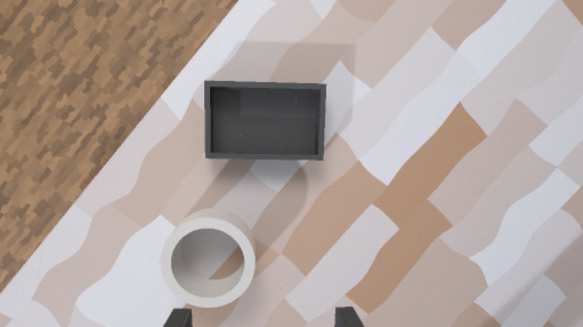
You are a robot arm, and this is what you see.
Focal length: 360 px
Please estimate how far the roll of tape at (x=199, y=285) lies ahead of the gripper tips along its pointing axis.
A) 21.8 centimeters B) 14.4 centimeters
A)
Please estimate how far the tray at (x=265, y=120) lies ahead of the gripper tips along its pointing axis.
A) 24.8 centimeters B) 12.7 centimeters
A)
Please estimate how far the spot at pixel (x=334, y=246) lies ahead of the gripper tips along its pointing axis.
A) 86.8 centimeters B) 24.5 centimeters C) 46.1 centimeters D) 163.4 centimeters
B)
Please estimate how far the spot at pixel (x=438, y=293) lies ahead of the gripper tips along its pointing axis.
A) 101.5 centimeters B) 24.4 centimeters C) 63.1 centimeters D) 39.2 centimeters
B)
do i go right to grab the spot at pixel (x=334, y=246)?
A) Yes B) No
A)
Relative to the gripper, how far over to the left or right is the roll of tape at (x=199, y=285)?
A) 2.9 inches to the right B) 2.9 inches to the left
B)
